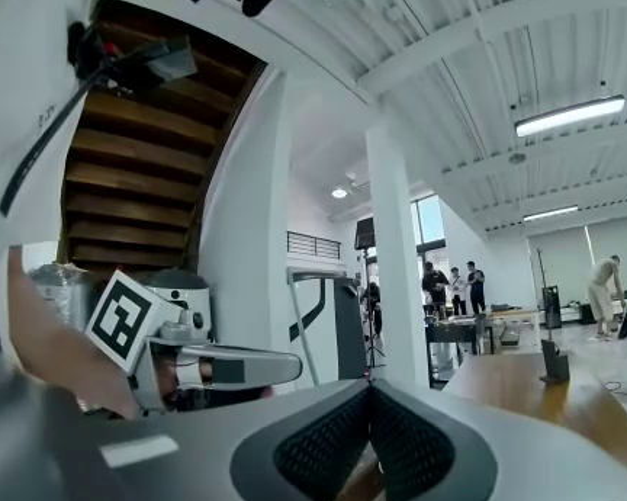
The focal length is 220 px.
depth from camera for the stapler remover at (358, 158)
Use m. Not in the image.
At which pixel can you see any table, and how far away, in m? (559, 404), 0.3 meters
